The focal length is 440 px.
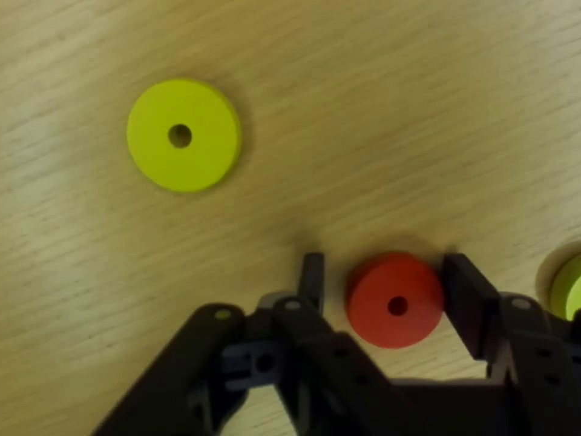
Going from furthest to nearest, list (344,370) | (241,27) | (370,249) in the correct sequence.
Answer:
1. (370,249)
2. (241,27)
3. (344,370)

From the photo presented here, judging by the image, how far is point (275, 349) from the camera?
116 mm

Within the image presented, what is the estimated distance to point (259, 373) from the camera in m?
0.117

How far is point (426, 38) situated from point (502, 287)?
97 millimetres

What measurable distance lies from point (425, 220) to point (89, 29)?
13.0 cm

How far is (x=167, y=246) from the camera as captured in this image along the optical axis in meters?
0.164

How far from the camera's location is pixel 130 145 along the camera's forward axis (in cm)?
14.4

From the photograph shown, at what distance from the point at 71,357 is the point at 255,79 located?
12.8cm

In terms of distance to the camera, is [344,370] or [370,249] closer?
[344,370]

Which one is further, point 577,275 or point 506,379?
point 577,275

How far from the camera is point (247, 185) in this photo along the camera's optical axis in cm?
15.8

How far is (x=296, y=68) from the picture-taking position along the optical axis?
14.8 cm

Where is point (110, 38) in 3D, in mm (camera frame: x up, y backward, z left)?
(58, -145, 58)

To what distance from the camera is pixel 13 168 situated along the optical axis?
0.156 metres

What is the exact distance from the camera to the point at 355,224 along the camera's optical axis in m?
0.162

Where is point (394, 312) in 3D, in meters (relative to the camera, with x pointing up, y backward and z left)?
(-0.034, -0.160, -0.038)

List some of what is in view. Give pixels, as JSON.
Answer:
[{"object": "flat round red ring", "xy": [396, 284]}]

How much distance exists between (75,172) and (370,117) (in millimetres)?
104
